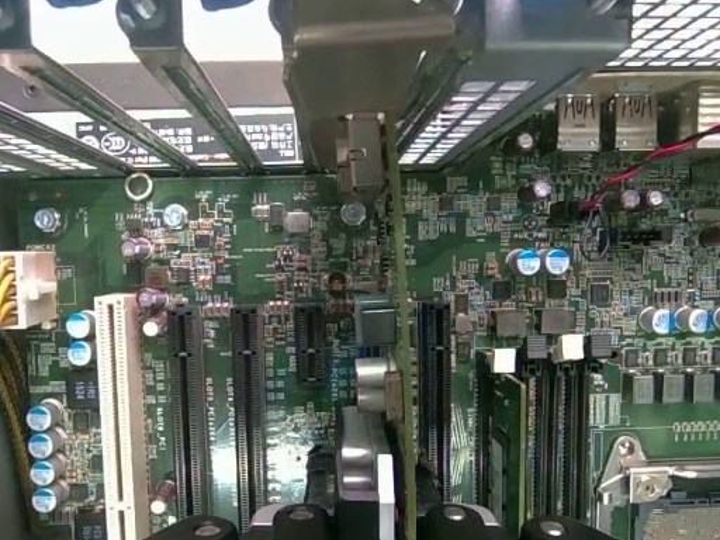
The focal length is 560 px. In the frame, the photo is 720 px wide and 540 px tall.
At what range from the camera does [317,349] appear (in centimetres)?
17.9

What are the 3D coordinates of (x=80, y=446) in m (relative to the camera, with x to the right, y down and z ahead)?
(-0.094, 0.059, 0.179)

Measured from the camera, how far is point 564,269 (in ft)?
0.591

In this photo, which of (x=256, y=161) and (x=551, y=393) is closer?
(x=256, y=161)

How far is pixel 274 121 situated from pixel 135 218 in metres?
0.056

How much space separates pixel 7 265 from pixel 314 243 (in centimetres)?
9.1

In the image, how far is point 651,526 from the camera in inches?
7.51

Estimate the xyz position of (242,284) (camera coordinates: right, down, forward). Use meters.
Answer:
(-0.039, 0.005, 0.182)

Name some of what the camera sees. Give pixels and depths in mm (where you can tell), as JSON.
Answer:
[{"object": "gpu", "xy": [380, 391]}, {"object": "green motherboard", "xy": [283, 277], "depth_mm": 183}]

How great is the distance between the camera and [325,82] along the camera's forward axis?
9.0 centimetres

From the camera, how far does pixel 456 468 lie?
0.187 metres

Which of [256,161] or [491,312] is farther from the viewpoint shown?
[491,312]

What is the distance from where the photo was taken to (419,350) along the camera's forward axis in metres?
0.182

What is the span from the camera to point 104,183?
17.8cm

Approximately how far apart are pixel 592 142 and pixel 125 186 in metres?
0.147

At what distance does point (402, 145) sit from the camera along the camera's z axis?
141mm

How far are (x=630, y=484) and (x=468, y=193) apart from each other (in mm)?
113
